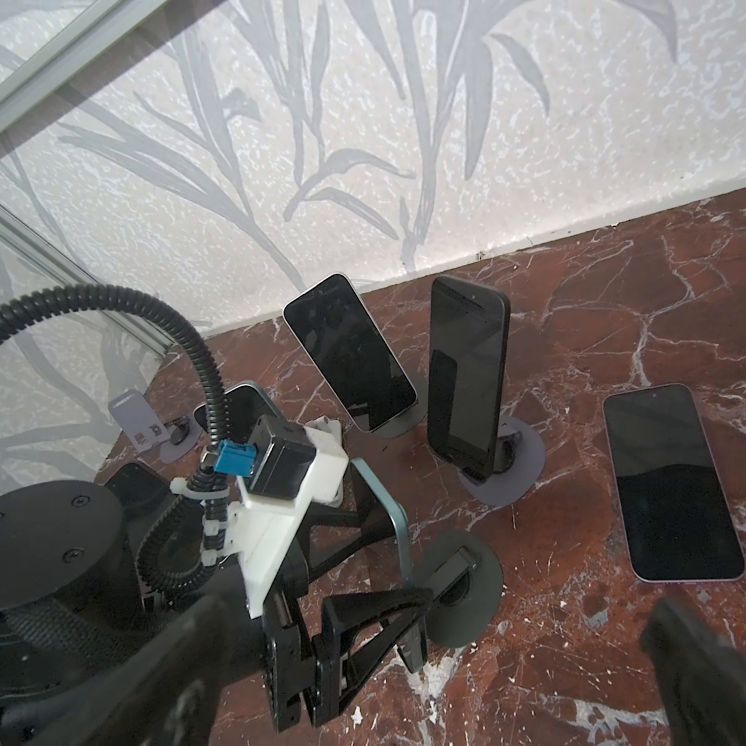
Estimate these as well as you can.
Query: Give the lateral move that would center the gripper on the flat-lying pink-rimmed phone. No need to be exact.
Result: Approximately 180 mm to the right.
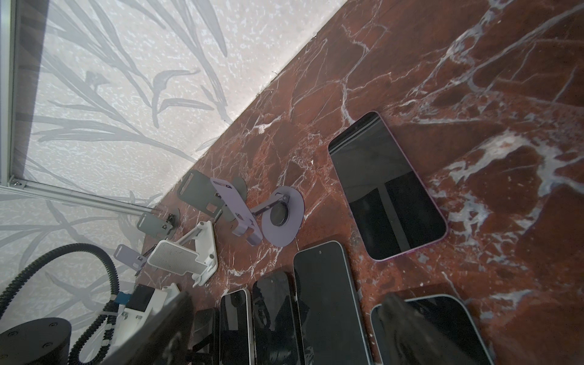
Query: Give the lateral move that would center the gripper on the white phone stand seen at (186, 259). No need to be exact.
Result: Approximately 179 mm to the left.
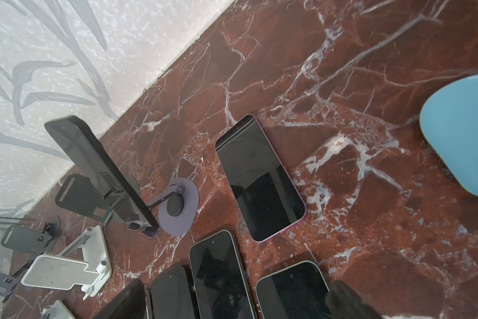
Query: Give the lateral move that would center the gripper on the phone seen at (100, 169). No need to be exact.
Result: Approximately 141 mm to the left.
